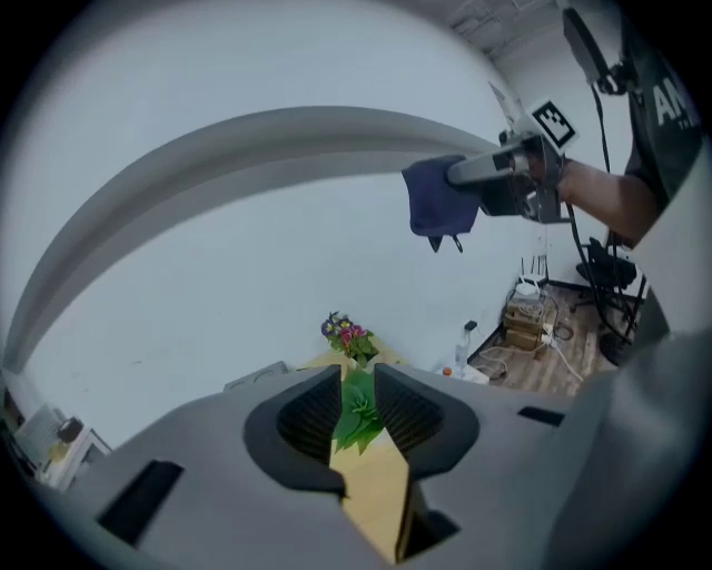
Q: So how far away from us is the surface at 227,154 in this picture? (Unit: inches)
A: 13.7 in
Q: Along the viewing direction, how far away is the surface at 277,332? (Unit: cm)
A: 51.8 cm
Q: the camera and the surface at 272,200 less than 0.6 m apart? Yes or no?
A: Yes
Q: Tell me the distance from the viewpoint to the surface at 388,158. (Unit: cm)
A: 56.0 cm
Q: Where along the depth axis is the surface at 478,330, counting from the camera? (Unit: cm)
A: 105.0 cm
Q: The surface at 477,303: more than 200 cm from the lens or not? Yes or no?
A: No
